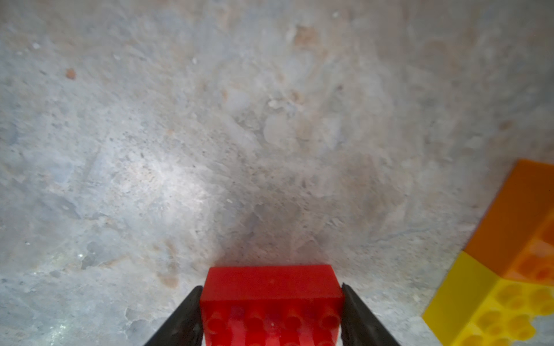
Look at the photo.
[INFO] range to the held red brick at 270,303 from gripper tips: 13 mm.
